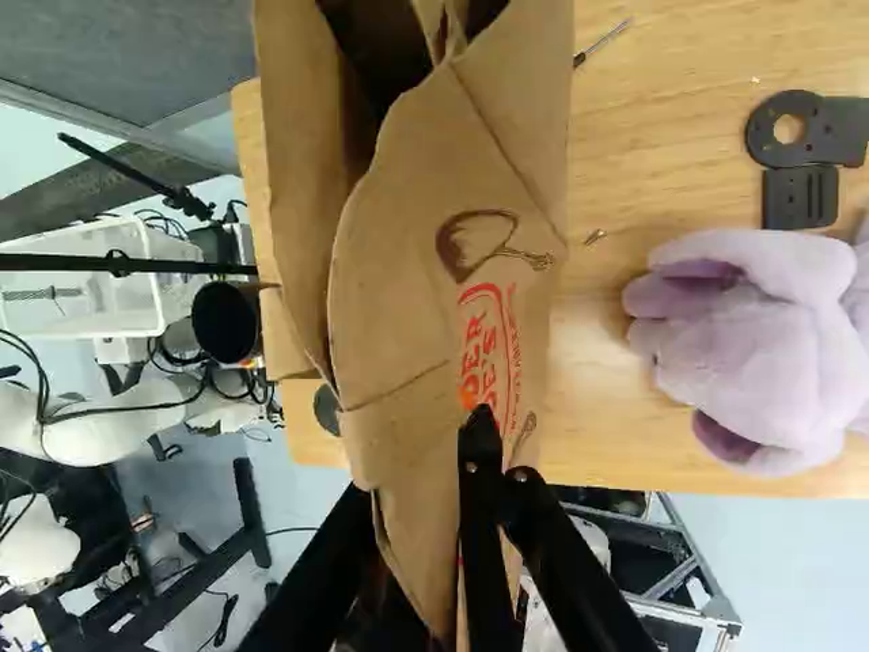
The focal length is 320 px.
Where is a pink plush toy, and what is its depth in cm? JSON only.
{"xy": [743, 329], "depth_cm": 21.5}
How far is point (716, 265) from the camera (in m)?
0.249
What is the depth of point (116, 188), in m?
1.544
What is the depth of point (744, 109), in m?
0.322
